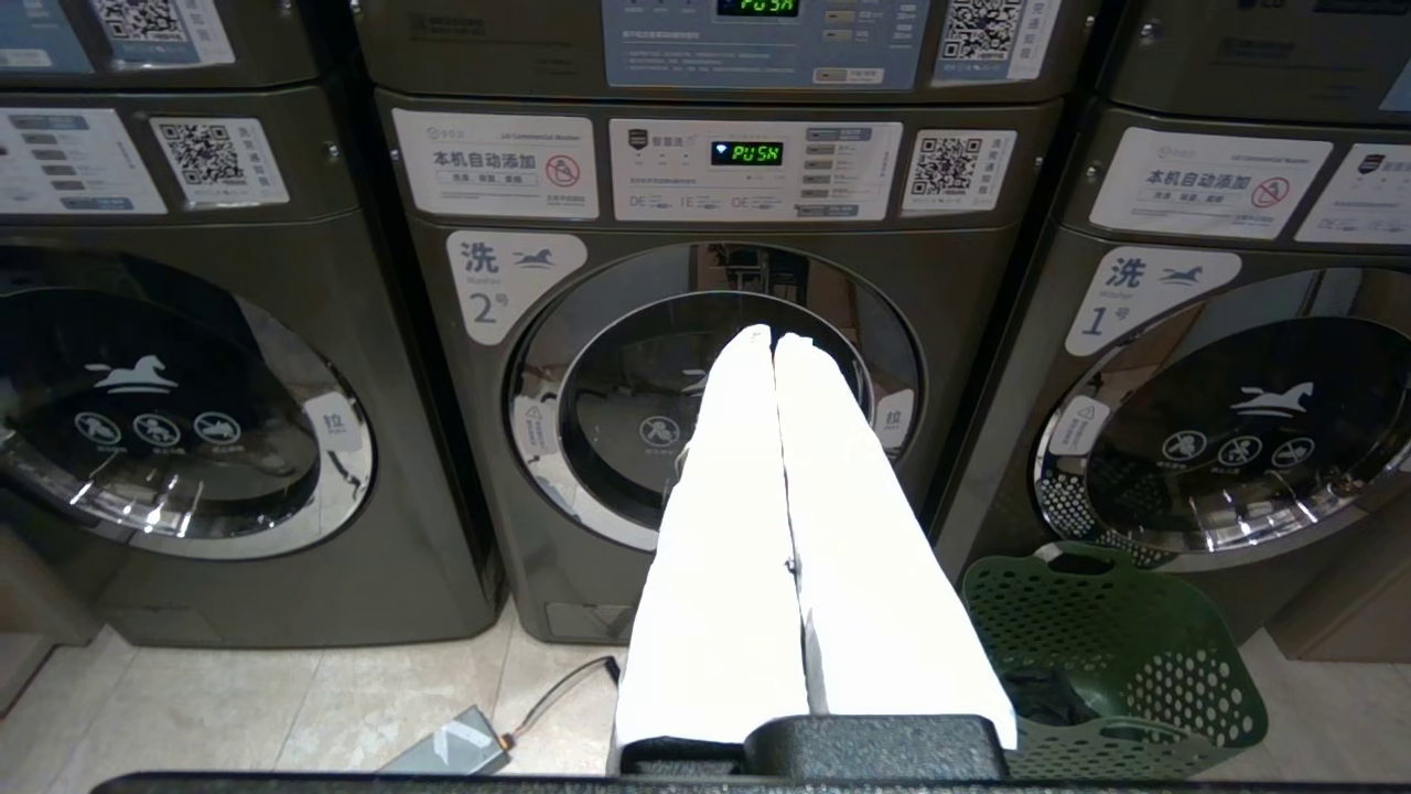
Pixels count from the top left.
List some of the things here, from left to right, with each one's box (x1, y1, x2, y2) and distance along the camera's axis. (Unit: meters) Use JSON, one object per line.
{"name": "gray washing machine", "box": [0, 85, 503, 647], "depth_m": 0.947}
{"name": "gray washing machine", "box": [352, 0, 1100, 105], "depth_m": 0.631}
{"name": "gray washing machine", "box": [377, 89, 1059, 642], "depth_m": 0.783}
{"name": "gray power bank", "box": [380, 707, 510, 775], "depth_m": 1.146}
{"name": "gray washing machine", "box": [936, 106, 1411, 639], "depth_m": 0.875}
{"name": "green plastic laundry basket", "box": [963, 543, 1268, 780], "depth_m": 1.123}
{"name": "gray washing machine", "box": [1100, 0, 1411, 125], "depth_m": 0.630}

